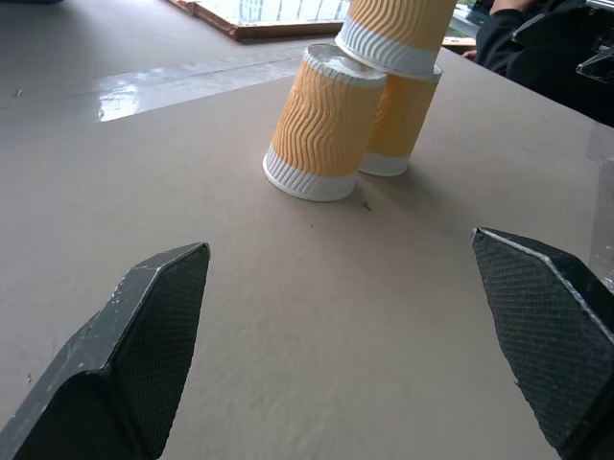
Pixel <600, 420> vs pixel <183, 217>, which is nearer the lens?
pixel <600, 420>
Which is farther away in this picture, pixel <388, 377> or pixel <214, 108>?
pixel <214, 108>
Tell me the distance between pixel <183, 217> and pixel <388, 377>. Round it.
approx. 14 cm
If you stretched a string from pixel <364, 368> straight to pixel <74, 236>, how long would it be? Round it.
approx. 16 cm
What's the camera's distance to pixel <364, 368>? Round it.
approx. 18 cm
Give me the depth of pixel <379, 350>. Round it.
approx. 19 cm
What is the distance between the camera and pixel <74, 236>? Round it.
approx. 19 cm
